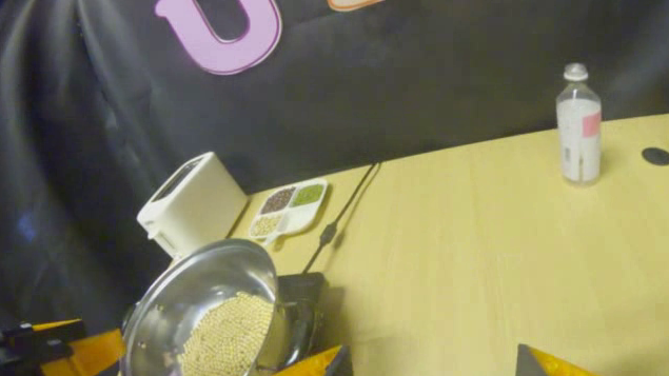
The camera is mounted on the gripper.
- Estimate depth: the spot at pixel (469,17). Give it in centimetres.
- Depth: 43.9 cm.
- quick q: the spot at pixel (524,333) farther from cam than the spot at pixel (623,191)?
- nope
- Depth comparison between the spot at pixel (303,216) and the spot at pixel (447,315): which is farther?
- The spot at pixel (303,216) is deeper.
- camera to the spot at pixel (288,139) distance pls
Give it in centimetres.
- About 69.2 cm from the camera.
